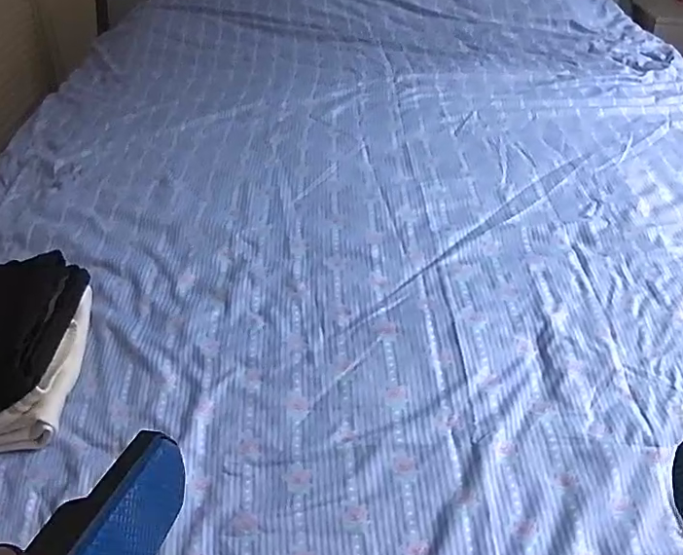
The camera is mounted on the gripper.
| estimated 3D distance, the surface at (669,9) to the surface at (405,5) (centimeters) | 117.5 |
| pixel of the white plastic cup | white plastic cup not visible |
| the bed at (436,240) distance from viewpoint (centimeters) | 82.0 |
